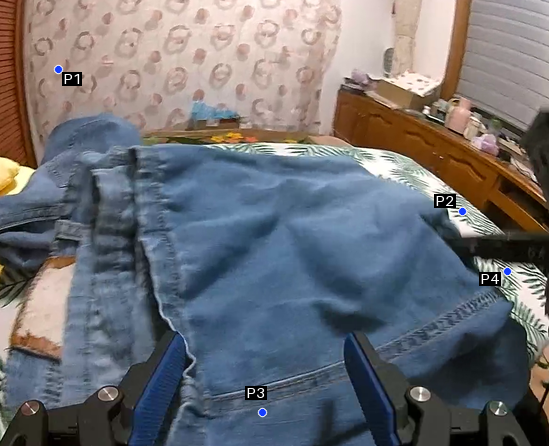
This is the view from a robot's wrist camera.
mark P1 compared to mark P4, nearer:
mark P4
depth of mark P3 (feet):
0.3
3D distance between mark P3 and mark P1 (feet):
6.9
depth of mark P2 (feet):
1.2
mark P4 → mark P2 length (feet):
0.5
